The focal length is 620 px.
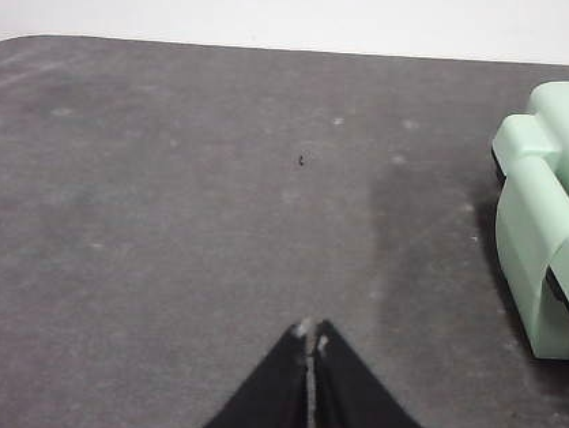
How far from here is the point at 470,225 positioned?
0.40 m

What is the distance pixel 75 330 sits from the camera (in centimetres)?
31.0

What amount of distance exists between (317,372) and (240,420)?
0.073ft

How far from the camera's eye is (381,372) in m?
0.29

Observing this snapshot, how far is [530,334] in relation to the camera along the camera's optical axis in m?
0.30

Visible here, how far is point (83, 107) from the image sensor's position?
544 millimetres

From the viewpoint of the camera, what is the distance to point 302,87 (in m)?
0.60

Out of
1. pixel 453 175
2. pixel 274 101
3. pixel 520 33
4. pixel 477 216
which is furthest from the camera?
pixel 520 33

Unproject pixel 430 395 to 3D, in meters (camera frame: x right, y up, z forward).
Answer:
(0.066, -0.082, 0.279)

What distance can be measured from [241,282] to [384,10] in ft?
1.47

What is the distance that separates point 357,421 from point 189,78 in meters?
0.57

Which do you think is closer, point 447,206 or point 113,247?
point 113,247

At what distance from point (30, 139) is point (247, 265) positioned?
0.23m

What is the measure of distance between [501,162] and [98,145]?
30.0 centimetres

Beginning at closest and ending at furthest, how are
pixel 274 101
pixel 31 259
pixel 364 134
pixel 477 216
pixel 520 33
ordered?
pixel 31 259, pixel 477 216, pixel 364 134, pixel 274 101, pixel 520 33

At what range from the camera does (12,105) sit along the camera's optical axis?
1.778 feet

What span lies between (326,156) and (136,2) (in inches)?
13.53

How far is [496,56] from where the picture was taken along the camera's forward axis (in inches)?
27.38

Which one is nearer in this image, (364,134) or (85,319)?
(85,319)

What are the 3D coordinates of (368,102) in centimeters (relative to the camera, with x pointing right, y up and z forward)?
(7.8, 10.4, 57.3)

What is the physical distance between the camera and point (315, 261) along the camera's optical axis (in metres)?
0.36

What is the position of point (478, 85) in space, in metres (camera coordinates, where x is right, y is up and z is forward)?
(0.198, 0.132, 0.622)

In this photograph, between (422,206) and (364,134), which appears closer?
(422,206)
